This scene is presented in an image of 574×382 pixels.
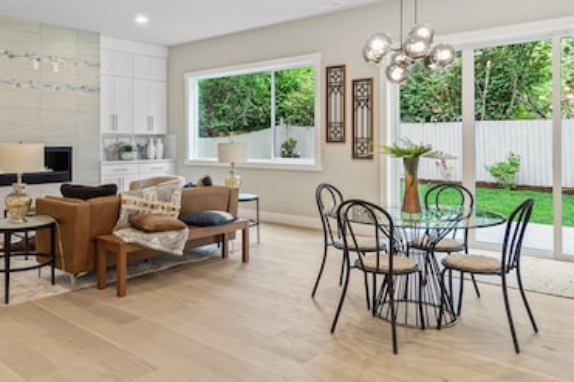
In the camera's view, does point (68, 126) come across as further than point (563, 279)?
Yes

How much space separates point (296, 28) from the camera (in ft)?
22.3

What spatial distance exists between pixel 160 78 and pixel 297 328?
6415mm

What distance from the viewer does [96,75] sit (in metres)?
7.27

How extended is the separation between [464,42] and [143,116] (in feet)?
17.3

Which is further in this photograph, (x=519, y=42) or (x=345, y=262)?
(x=519, y=42)

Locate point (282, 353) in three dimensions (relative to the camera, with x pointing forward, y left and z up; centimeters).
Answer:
(286, 4, -93)

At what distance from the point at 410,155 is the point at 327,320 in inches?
52.3

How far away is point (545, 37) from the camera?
5132mm

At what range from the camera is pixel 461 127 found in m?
5.63

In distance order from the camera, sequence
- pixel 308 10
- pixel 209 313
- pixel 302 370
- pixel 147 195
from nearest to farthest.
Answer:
1. pixel 302 370
2. pixel 209 313
3. pixel 147 195
4. pixel 308 10

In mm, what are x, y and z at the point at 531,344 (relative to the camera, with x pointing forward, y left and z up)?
(3155, -1443, -902)

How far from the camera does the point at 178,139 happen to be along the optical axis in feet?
27.8

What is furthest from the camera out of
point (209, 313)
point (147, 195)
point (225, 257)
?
point (225, 257)

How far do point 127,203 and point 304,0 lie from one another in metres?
3.43

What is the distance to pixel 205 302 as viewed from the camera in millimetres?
3682

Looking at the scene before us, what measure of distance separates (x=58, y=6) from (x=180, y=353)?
16.5ft

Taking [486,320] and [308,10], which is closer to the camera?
[486,320]

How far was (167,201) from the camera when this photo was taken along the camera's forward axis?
4298 millimetres

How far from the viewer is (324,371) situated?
8.75ft

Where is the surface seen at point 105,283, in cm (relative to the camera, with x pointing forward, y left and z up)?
(394, 153, -77)

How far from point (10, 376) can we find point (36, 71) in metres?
5.36

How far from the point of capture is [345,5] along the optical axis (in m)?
6.07
